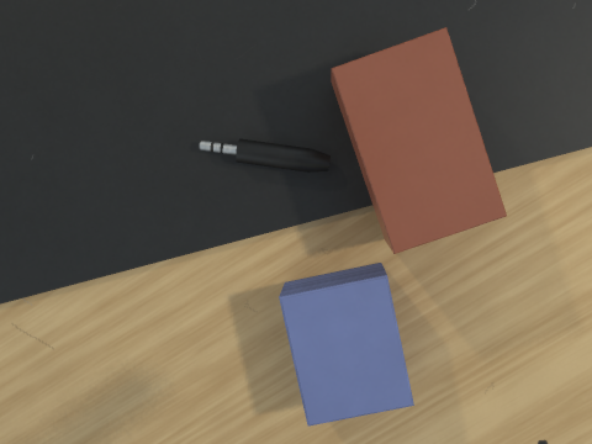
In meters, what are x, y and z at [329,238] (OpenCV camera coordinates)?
(0.013, 0.006, 0.230)

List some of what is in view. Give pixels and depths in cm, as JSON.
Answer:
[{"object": "block", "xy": [417, 141], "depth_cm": 18.8}]

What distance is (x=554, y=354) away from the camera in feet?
0.75

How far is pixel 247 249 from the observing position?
0.23 m

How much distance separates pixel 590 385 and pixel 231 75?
17.5cm

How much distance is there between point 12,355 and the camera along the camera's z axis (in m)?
0.24

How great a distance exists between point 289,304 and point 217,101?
7.8 centimetres

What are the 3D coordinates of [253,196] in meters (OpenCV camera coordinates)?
(-0.016, -0.009, 0.229)

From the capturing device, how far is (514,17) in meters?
0.22

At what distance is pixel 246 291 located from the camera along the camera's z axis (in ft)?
0.77

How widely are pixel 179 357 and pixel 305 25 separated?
132 millimetres

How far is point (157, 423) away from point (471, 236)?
13.9cm

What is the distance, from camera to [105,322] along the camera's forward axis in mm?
238

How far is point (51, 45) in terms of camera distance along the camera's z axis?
0.23 m

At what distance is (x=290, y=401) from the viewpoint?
0.24 metres
